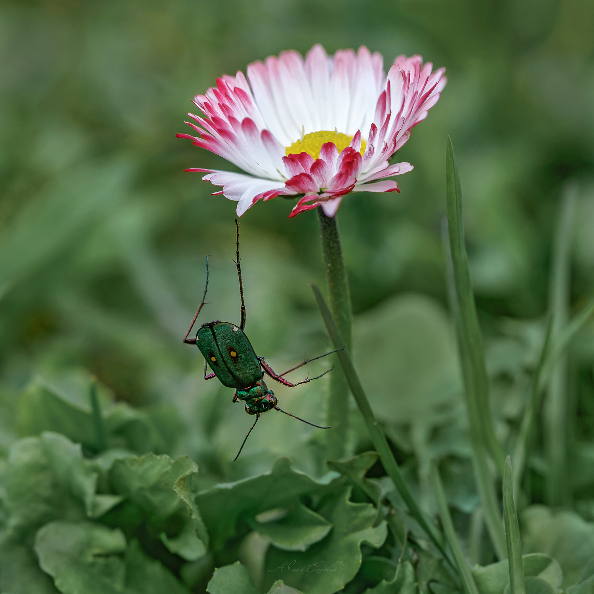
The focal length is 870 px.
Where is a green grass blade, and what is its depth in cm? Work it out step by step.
Location: (475, 427)
Opposite edges: (444, 230), (498, 558)
Span in the image = √((498 − 444)² + (558 − 230)²) = 332 px
Real span ≈ 4.2 cm
Depth = focal length × real span / span in the image = 870 × 4.2 / 332 = 11.0 cm
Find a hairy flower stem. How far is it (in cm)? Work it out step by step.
Location: (344, 328)
Opposite edges: (335, 216), (340, 457)
Span in the image = √((340 − 335)² + (457 − 216)²) = 241 px
Real span ≈ 2.8 cm
Depth = focal length × real span / span in the image = 870 × 2.8 / 241 = 10.1 cm
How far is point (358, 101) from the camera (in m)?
0.107
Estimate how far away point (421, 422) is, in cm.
12.9
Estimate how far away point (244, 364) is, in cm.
10.4
